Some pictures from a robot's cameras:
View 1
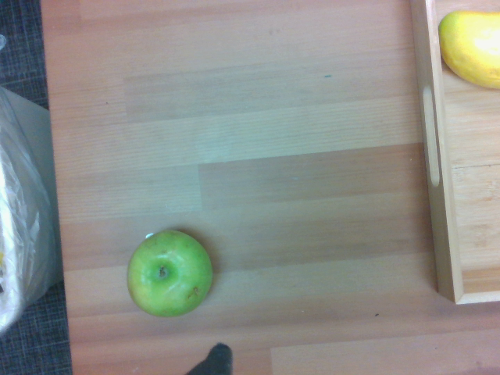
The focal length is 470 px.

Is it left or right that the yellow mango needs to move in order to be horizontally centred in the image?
Left
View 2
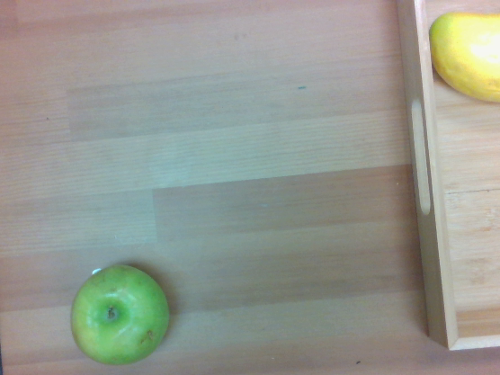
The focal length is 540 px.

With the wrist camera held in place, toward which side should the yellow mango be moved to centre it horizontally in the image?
Left
